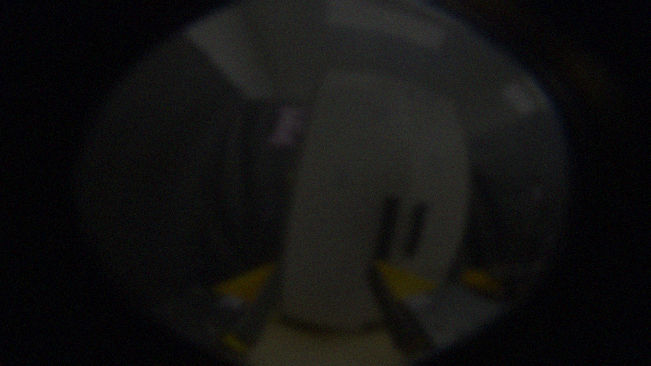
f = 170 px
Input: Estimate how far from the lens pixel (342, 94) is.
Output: 395 millimetres
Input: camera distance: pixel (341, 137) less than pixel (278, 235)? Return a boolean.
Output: True
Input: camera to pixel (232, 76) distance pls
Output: 1119 millimetres
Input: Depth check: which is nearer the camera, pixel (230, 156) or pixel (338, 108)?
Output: Pixel (338, 108)
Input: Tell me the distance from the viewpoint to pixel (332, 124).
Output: 392 millimetres
